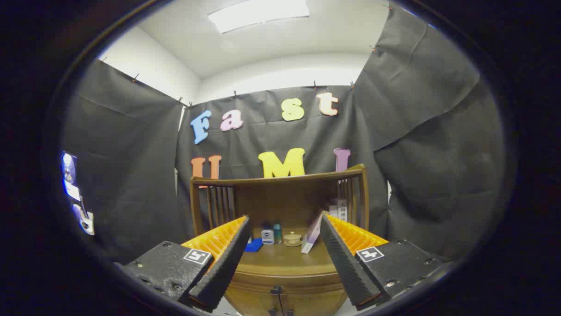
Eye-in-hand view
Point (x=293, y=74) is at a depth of 1751 millimeters.
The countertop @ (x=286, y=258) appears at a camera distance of 479 millimeters.
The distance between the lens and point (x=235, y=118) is 1196 millimeters.
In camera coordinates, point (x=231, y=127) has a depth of 1176 millimeters.
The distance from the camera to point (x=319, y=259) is 435 millimeters.
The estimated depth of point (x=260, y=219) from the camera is 700 millimeters.
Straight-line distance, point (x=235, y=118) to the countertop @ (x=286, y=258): 1187 millimeters.
